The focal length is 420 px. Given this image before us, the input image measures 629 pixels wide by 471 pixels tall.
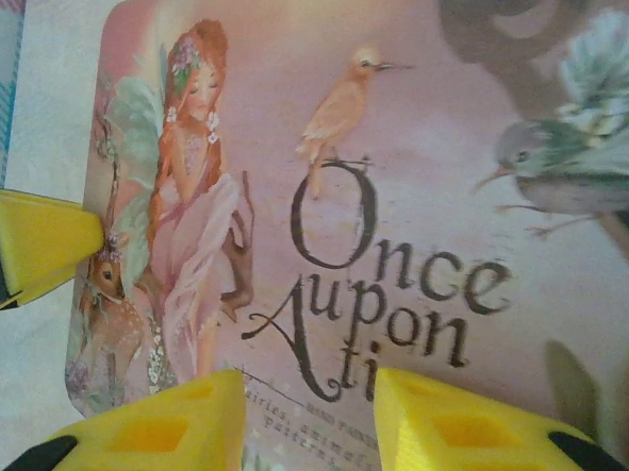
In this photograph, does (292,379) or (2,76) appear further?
(2,76)

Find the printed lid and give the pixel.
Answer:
(413, 136)

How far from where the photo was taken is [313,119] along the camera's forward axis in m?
0.106

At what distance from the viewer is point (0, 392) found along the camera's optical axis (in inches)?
19.90

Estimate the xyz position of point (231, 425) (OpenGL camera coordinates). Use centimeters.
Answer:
(-1.6, -3.7, -8.0)

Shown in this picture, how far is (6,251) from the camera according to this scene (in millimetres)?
141

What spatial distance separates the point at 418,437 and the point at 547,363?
0.029m

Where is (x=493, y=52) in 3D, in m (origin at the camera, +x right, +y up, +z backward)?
(0.034, 0.035, -0.080)

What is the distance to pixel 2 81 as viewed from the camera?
51.8 centimetres

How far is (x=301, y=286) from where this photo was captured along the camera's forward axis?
10.8cm

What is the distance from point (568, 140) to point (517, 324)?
0.034 meters

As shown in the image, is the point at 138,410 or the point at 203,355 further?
the point at 203,355

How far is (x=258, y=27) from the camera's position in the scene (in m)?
0.119

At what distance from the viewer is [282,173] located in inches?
4.42

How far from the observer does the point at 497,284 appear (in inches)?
3.12

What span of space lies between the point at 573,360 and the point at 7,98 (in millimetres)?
667

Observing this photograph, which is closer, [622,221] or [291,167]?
[622,221]

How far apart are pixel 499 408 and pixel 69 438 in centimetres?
7.0
